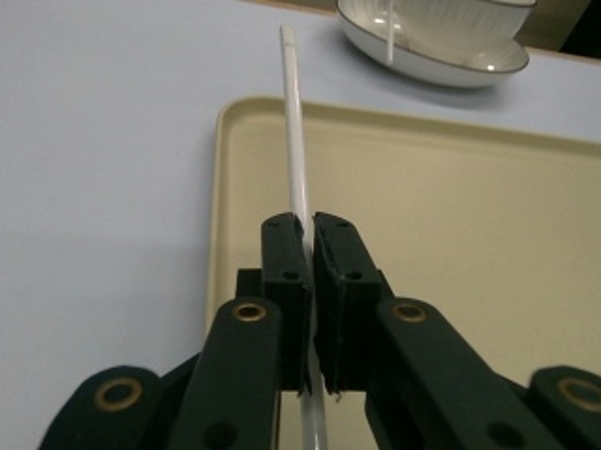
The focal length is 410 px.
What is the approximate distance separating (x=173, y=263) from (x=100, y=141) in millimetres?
92

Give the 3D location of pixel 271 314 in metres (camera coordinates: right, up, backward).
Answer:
(-0.005, -0.016, -0.071)

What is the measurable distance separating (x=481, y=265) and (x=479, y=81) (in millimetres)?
196

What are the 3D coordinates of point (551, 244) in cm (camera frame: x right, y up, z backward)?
(13.5, -1.1, -23.4)

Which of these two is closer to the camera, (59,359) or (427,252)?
(59,359)

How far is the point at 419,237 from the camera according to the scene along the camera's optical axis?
21.1 cm

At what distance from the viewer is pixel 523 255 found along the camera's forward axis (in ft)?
0.724

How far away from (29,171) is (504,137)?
295mm

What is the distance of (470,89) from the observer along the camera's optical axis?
385mm

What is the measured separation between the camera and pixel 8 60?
245 mm

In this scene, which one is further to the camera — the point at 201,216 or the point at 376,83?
the point at 376,83

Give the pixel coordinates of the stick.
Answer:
(295,141)

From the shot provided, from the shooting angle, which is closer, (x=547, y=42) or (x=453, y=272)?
(x=453, y=272)

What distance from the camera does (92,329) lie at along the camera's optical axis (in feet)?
0.445

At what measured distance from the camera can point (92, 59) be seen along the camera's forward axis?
27.2cm

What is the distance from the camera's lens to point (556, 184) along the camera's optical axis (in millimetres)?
283

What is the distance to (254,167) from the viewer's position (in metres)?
0.219

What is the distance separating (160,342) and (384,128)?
0.201 metres
